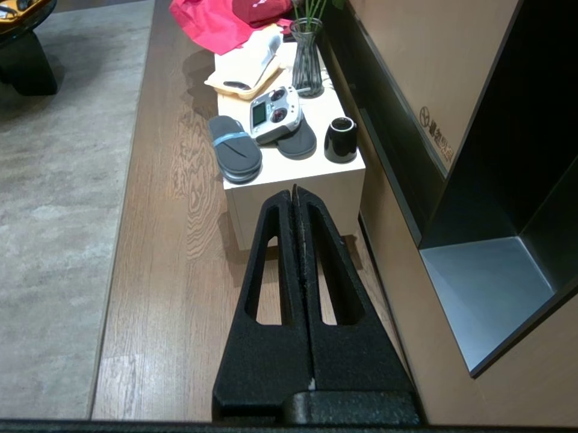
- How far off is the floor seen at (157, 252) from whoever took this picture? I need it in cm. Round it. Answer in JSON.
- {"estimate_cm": 134}
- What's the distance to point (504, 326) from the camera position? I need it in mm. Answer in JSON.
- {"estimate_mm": 778}
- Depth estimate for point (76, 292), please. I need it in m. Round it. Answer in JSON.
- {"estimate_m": 1.25}
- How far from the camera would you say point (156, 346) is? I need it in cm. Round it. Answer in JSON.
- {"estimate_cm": 114}
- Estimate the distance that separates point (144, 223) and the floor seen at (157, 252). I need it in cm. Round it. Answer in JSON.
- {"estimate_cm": 15}
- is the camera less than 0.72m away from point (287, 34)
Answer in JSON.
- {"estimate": false}
